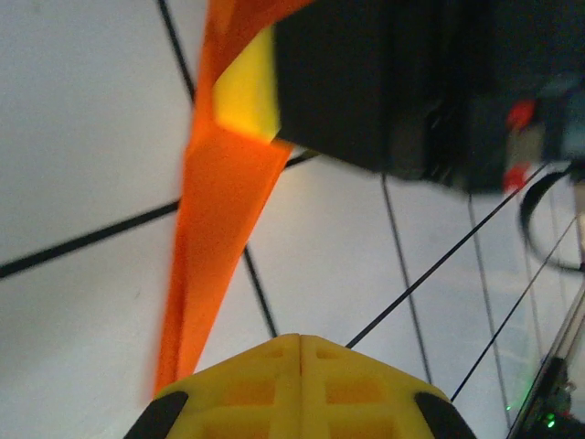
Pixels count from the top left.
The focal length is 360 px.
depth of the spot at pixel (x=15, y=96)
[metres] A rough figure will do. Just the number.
0.10

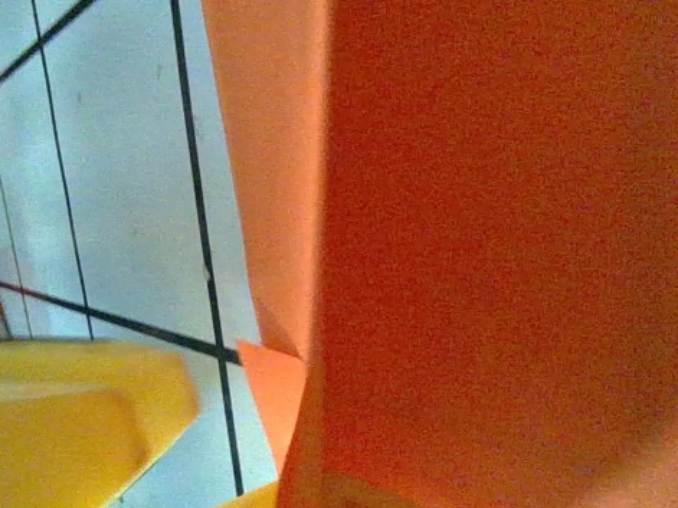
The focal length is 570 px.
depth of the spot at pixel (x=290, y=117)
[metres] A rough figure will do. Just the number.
0.11

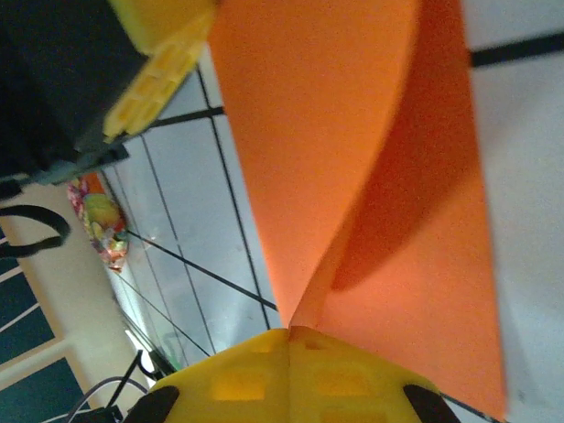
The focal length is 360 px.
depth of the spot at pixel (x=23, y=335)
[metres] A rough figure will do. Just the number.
0.62

